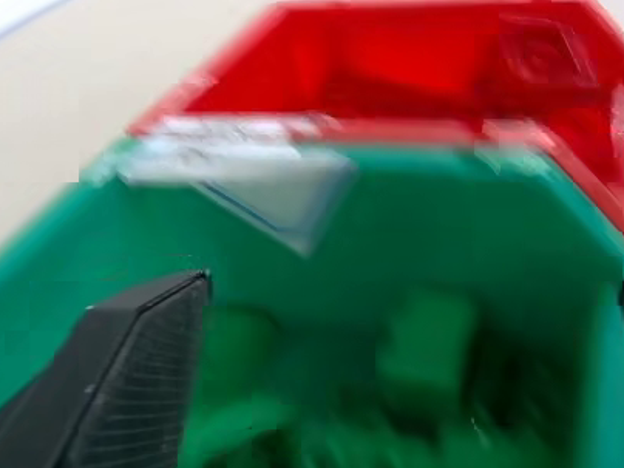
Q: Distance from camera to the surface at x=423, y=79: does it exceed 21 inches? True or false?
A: false
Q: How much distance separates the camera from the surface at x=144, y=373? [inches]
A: 3.0 inches
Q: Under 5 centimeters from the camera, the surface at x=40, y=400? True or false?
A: false
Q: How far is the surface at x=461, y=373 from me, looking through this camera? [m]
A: 0.174 meters
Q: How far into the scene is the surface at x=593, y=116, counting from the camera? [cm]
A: 24.6 centimeters
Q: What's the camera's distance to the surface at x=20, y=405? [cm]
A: 6.5 centimeters
